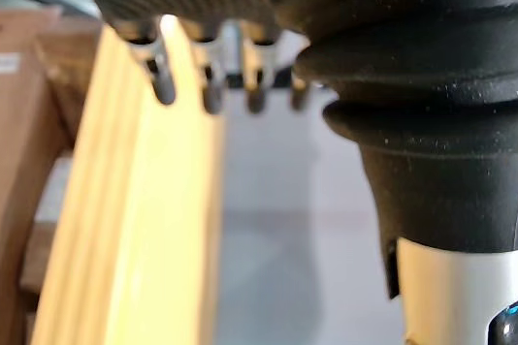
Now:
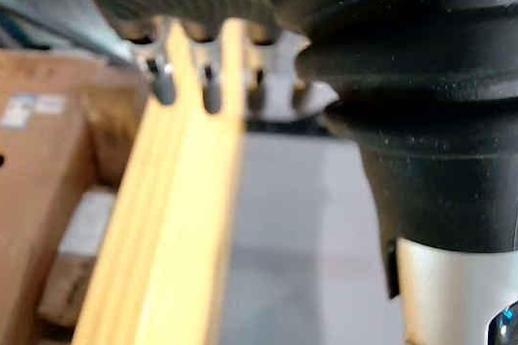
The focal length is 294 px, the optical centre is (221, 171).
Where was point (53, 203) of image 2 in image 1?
[21, 171]
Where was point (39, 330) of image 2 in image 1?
[25, 302]
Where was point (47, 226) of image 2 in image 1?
[16, 195]
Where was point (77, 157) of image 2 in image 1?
[41, 120]
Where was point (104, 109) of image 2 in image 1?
[63, 63]
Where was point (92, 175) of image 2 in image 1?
[62, 139]
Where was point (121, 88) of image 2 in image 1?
[81, 37]
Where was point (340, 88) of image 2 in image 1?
on the gripper
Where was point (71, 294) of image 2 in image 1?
hidden
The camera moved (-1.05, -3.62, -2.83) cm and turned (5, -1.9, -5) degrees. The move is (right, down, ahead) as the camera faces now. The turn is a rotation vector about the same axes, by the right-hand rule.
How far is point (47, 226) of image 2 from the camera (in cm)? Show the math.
In image 1: (16, 195)
Lens distortion: small
Corrected for the turn = (16, 195) rotated by (-5, 1.9, 5) degrees = (26, 203)
Parallax in y = 203 - 226 = -23 px
Pixels from centre = 203 - 171 = 32 px
Depth = (focal length * move down - pixels from centre * move ahead) / parallax = (294 * (-3.62) - 32 * (-2.83)) / (-23) = (-1064.28 - (-90.56)) / (-23) = -973.72 / (-23) = 42.3 cm
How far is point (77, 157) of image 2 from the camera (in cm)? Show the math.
In image 1: (41, 120)
Lens distortion: small
Corrected for the turn = (41, 120) rotated by (-5, 1.9, 5) degrees = (60, 132)
Parallax in y = 132 - 157 = -25 px
Pixels from centre = 132 - 171 = -39 px
Depth = (focal length * move down - pixels from centre * move ahead) / parallax = (294 * (-3.62) - (-39) * (-2.83)) / (-25) = (-1064.28 - 110.37) / (-25) = -1174.65 / (-25) = 47.0 cm
